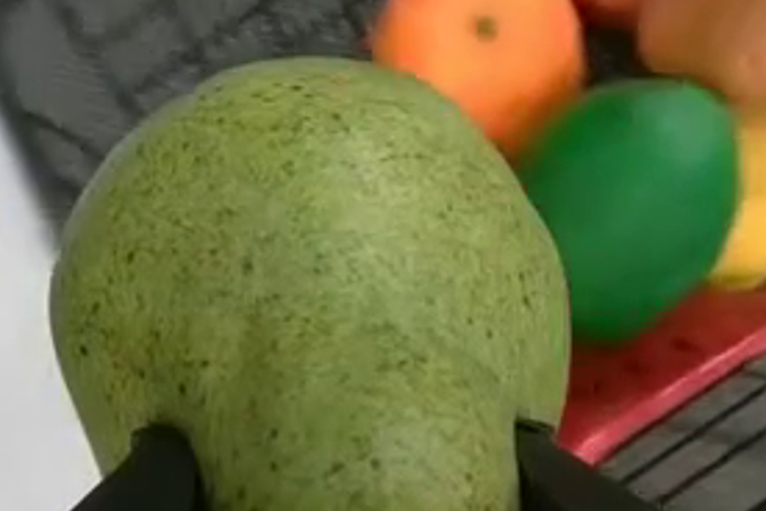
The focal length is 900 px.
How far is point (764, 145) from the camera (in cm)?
27.8
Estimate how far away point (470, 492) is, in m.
0.09
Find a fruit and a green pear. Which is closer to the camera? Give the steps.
Fruit: pixel (631, 170), depth ≈ 25.6 cm
Green pear: pixel (312, 287), depth ≈ 9.7 cm
Comparison: 9.7 < 25.6
Closer: green pear
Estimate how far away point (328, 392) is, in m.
0.09
